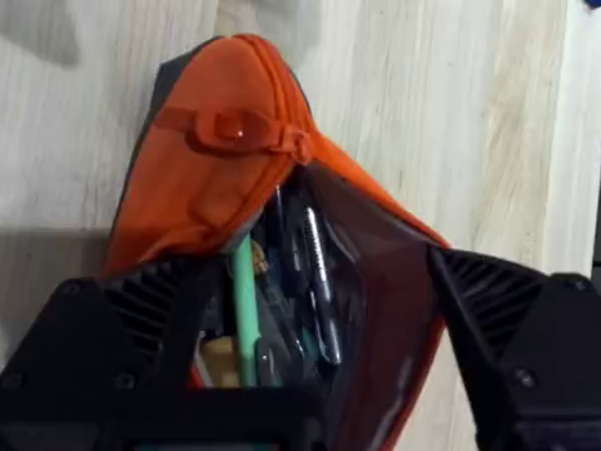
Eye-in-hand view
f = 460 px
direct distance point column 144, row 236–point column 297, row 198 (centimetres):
7.4
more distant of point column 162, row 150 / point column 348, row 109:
point column 348, row 109
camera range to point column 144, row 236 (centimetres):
21.8
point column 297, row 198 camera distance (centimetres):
22.1
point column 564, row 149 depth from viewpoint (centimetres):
42.2
